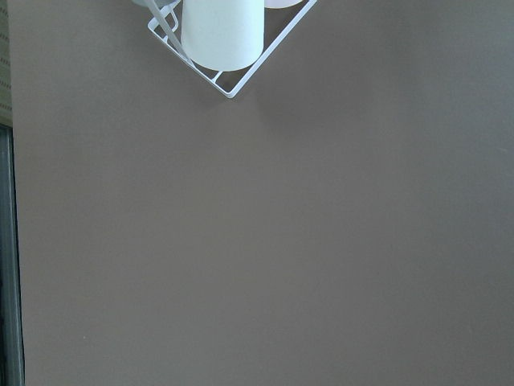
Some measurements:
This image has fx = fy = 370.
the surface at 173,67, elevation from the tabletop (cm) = 0
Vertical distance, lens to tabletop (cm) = 41
